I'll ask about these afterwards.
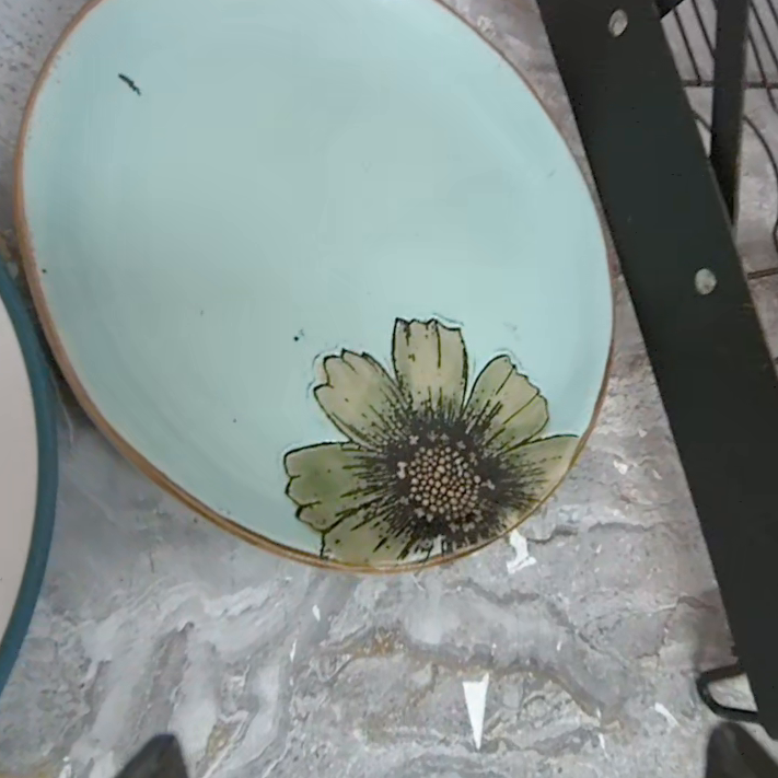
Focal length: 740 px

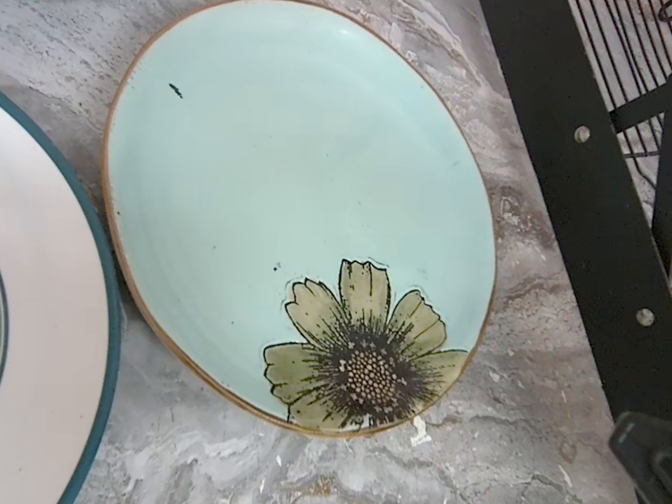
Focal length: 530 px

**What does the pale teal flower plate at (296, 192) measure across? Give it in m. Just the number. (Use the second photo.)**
0.198

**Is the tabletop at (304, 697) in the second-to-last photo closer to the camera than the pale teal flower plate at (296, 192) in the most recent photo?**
yes

